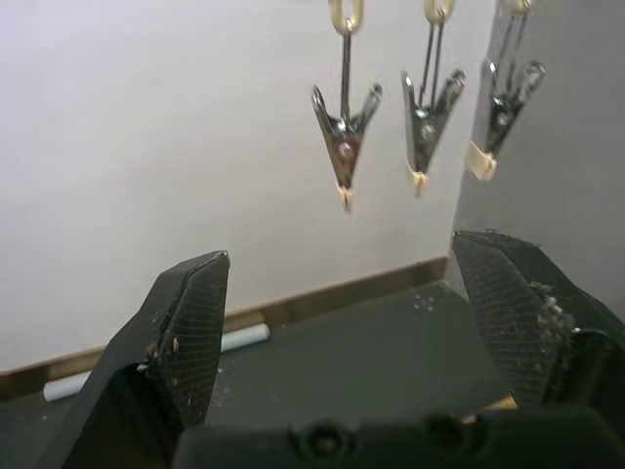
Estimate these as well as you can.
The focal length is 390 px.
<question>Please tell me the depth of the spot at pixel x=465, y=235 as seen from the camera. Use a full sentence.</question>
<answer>The estimated depth of the spot at pixel x=465, y=235 from the camera is 10 cm.</answer>
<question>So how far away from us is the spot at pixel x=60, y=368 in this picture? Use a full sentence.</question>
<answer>Looking through the camera, the spot at pixel x=60, y=368 is about 94 cm away.</answer>
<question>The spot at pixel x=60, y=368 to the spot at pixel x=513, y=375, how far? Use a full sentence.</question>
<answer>The real-world distance between the spot at pixel x=60, y=368 and the spot at pixel x=513, y=375 is approximately 114 cm.</answer>
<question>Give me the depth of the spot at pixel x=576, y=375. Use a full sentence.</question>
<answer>The photo places the spot at pixel x=576, y=375 at a depth of 6 cm.</answer>
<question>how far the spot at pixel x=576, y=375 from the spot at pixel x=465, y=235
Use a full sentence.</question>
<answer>The spot at pixel x=576, y=375 and the spot at pixel x=465, y=235 are 5 cm apart.</answer>
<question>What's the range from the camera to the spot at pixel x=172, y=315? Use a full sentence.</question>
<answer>Relative to the camera, the spot at pixel x=172, y=315 sits at a depth of 7 cm.</answer>
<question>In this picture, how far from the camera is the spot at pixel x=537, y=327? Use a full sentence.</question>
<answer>Measured from the camera, the spot at pixel x=537, y=327 is 7 cm away.</answer>
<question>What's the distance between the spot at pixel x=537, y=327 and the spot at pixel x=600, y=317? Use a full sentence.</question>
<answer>Measured point to point, the spot at pixel x=537, y=327 and the spot at pixel x=600, y=317 are 1 cm apart.</answer>
